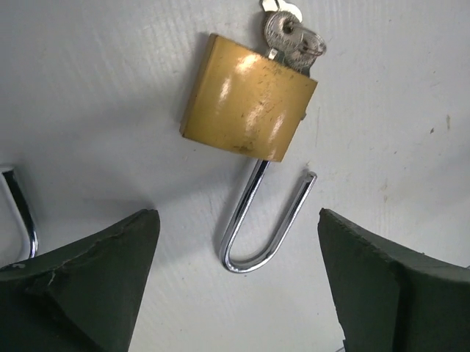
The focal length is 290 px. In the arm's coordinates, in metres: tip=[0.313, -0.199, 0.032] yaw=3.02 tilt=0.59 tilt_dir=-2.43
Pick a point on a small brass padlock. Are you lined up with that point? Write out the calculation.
Small brass padlock: at (247, 105)
Going straight down, the gripper lands at: (222, 197)
Gap right in the picture ≈ 0.005 m
Gap up in the picture ≈ 0.054 m
Picture right, in the arm's axes = (cos(yaw), sin(yaw)) = (cos(3.02), sin(3.02)) = (-0.993, 0.121)
Picture up, in the arm's axes = (-sin(yaw), cos(yaw)) = (-0.121, -0.993)
Move = gap right × picture right + gap up × picture up = 0.005 × (-0.993, 0.121) + 0.054 × (-0.121, -0.993) = (-0.011, -0.053) m
Target = tip + move = (0.313, -0.199) + (-0.011, -0.053) = (0.302, -0.252) m
Length of the move = √((-0.011)² + (-0.053)²) = 0.054 m
Lined up (within 0.02 m)? 0.054 ≥ 0.02, so no
